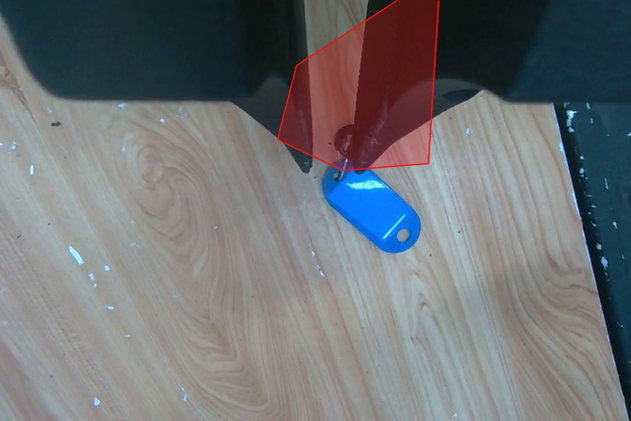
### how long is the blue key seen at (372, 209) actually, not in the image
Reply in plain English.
close to 4.9 cm

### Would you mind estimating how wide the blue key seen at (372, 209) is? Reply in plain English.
About 2.1 cm.

